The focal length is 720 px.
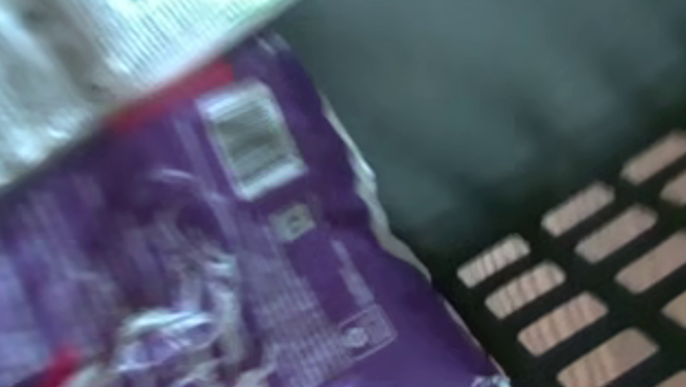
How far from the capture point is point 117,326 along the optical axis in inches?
6.95

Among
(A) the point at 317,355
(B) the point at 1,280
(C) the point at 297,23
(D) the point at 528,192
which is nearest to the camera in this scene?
(A) the point at 317,355

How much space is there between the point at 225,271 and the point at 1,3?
0.096 m

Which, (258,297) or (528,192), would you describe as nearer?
(258,297)

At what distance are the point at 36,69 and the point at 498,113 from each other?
0.516ft

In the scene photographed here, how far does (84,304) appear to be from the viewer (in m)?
0.182

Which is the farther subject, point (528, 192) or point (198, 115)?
point (528, 192)

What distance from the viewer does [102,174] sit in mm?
199

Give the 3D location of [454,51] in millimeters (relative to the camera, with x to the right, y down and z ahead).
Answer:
(40, -51, 259)

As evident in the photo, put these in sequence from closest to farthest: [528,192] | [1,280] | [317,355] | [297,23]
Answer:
[317,355] < [1,280] < [297,23] < [528,192]

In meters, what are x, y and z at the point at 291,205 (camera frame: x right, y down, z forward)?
(-0.013, 0.003, 0.185)

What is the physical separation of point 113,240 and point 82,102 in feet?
0.146

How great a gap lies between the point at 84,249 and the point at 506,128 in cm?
15.7

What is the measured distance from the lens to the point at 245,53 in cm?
20.6

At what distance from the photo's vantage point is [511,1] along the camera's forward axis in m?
0.260

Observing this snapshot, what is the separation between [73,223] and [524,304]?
0.138 meters

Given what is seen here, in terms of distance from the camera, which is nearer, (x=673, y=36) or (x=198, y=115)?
(x=198, y=115)

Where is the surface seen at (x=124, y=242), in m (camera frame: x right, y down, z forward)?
(-0.056, 0.013, 0.187)

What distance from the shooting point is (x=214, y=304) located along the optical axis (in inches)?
6.87

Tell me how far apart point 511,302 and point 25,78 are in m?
0.161

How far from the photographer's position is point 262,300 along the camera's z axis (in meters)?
0.173

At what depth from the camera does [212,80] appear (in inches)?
8.00

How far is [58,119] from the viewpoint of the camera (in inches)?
8.18
